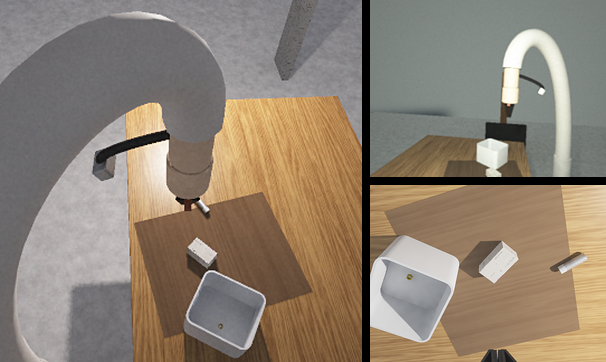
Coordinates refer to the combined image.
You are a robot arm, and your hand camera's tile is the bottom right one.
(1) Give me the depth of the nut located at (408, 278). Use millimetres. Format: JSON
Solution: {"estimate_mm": 415}
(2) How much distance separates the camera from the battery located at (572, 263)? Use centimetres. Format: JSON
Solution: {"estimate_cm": 39.7}
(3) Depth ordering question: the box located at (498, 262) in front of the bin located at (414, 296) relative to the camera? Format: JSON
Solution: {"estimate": true}
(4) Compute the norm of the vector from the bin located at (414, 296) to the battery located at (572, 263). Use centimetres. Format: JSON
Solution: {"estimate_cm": 29.8}
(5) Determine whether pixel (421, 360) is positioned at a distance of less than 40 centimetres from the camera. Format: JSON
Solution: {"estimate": false}
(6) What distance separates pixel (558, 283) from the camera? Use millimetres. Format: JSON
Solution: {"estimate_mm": 433}
